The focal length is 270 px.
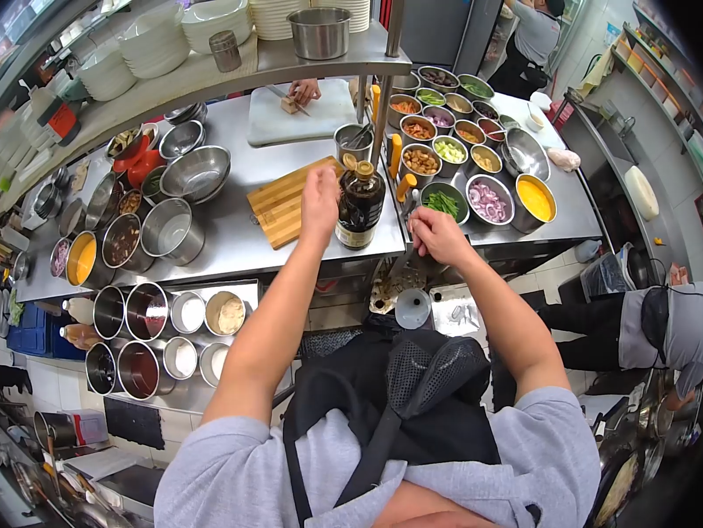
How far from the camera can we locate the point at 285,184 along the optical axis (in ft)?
2.483

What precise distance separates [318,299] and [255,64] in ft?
4.220

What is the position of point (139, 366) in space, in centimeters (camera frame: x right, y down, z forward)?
(-72.3, 35.5, 66.7)

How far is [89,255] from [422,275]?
1.397 metres

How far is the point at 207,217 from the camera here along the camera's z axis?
0.738 m

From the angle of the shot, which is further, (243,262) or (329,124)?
(329,124)

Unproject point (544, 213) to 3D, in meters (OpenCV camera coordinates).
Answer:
(0.646, -0.166, 0.718)

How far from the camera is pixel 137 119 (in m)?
0.509

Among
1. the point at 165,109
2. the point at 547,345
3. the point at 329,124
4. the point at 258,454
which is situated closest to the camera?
the point at 258,454

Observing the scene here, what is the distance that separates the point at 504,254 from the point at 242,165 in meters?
1.621

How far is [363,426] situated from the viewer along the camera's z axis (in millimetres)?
221

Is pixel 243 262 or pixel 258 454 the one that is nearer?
pixel 258 454

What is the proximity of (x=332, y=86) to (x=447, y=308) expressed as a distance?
1088 millimetres

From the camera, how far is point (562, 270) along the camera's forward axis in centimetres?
180.6

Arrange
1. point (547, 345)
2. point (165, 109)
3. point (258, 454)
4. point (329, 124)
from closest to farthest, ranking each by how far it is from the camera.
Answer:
point (258, 454)
point (547, 345)
point (165, 109)
point (329, 124)

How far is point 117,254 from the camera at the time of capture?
59.1cm

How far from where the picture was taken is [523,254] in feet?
5.344

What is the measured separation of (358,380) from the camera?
34.5cm

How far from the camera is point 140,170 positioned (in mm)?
696

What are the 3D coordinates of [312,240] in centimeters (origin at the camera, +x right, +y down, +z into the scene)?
(-5.8, -3.5, 39.7)

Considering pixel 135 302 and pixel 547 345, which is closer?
pixel 547 345

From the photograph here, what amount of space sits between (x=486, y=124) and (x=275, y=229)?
2.933 feet

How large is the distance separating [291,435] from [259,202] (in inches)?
25.87
